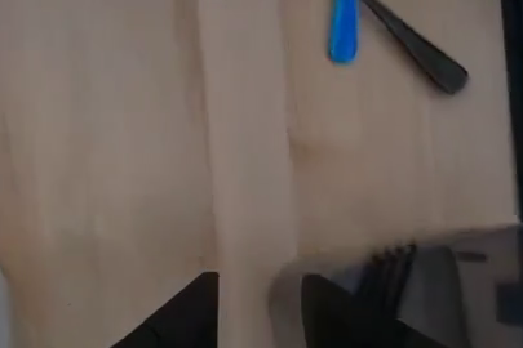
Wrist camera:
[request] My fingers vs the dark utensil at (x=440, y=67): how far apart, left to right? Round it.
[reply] 12 cm to the right
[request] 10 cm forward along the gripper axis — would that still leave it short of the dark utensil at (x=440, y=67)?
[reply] yes
